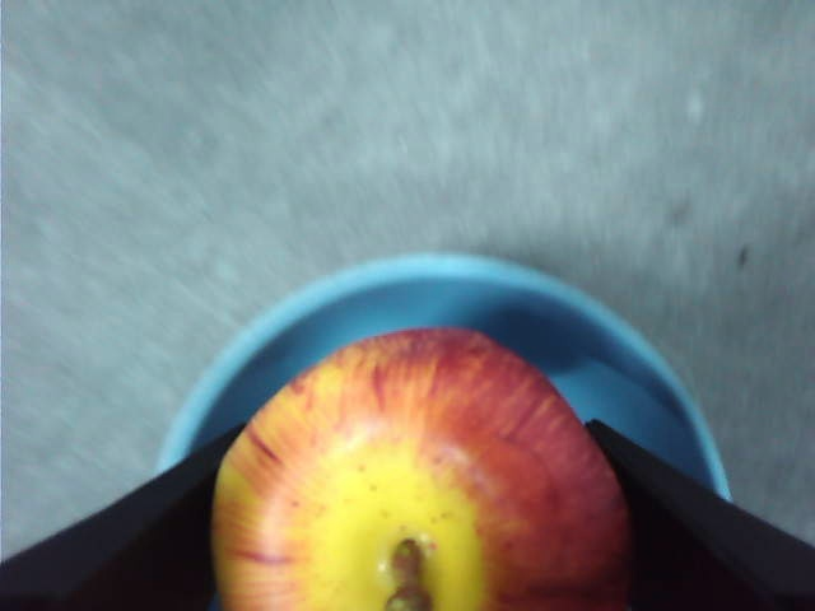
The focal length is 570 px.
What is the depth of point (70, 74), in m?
0.207
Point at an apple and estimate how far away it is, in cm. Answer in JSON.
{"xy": [420, 474], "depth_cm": 7.8}
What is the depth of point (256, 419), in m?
0.090
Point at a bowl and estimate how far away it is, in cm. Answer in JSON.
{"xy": [615, 381], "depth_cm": 14.2}
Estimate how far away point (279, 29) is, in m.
0.208
